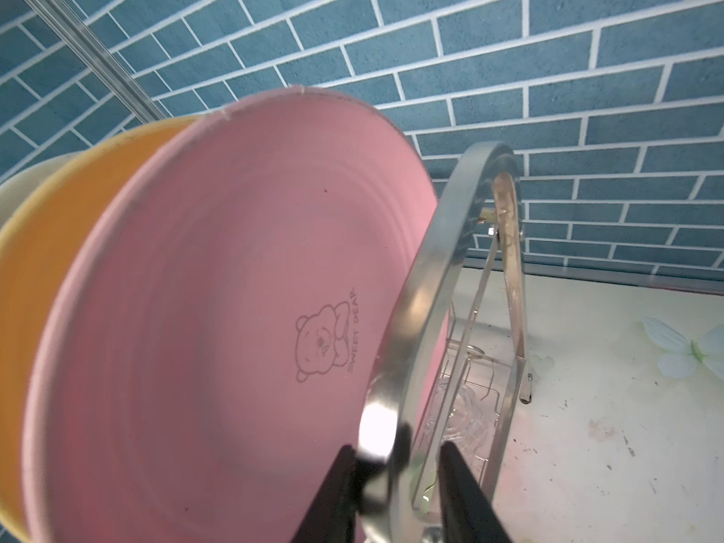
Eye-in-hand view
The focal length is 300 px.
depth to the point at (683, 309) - 387 mm.
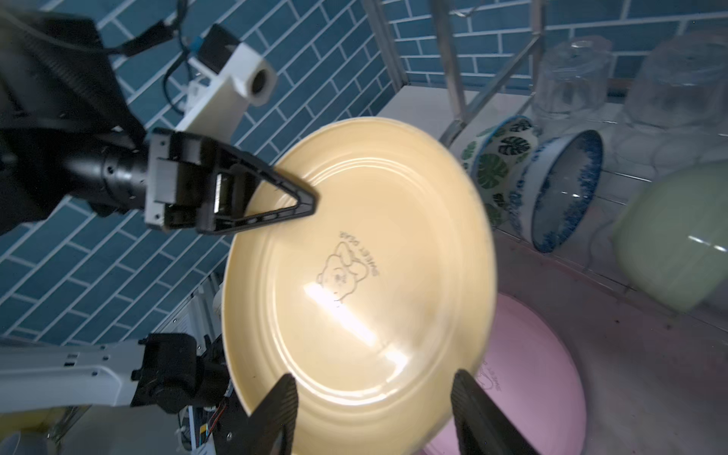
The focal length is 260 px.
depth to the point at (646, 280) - 206 mm.
